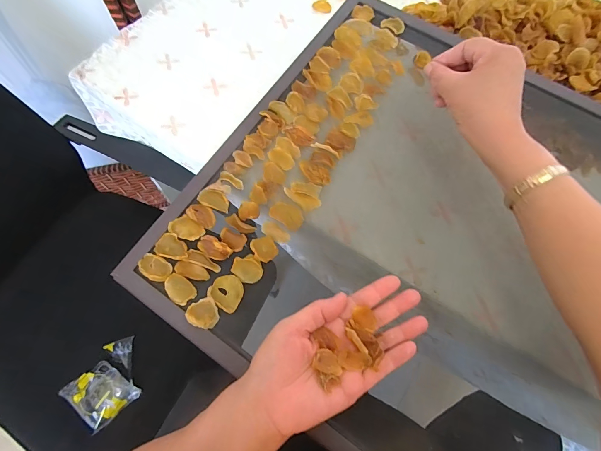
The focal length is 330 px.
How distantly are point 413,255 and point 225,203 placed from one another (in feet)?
0.709

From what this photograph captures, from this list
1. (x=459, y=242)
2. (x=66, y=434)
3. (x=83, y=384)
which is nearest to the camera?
(x=459, y=242)

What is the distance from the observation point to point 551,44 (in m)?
0.425

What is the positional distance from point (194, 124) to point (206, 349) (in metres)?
0.285

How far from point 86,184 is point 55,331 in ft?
1.040

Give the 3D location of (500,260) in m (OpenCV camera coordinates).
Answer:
(0.218, 0.038, 0.356)

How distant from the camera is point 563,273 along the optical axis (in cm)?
26.0

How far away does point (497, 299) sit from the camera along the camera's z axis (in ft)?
1.134

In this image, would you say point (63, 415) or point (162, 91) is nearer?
point (162, 91)

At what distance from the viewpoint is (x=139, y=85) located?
45.0 cm

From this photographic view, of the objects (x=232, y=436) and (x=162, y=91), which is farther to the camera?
(x=162, y=91)

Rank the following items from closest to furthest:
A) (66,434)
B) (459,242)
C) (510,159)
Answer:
1. (510,159)
2. (459,242)
3. (66,434)

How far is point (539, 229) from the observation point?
0.270 metres

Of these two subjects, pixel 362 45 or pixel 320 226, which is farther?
pixel 362 45

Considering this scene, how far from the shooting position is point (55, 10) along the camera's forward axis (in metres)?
0.555

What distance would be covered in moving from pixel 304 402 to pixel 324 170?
0.239 metres

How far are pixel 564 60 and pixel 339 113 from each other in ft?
0.999

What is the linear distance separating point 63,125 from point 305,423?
0.621m

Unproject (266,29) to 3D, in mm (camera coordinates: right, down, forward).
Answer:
(-53, -303, 507)

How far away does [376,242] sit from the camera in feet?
1.199

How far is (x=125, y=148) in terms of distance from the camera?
0.594 meters

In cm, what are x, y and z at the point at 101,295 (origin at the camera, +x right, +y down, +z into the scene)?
(-43.2, 15.3, 70.7)

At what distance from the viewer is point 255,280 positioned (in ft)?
1.126
